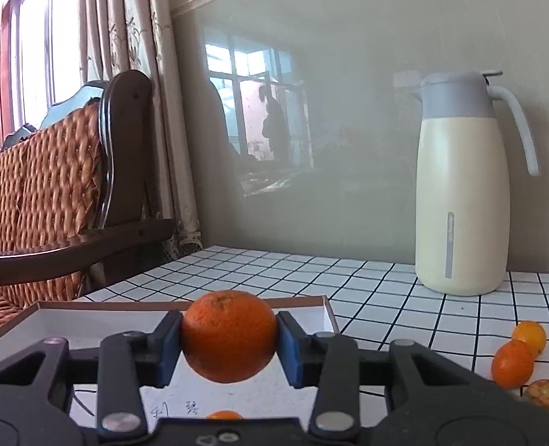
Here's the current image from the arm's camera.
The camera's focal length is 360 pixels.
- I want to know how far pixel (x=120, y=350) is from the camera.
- The distance from the camera to pixel (x=120, y=350) is 8.0 centimetres.
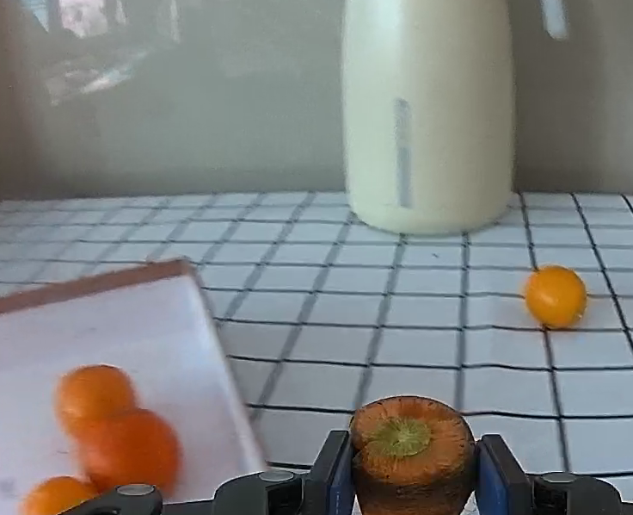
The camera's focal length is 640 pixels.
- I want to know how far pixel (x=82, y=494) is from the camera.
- The distance from the camera to pixel (x=82, y=494) is 22.0 centimetres.
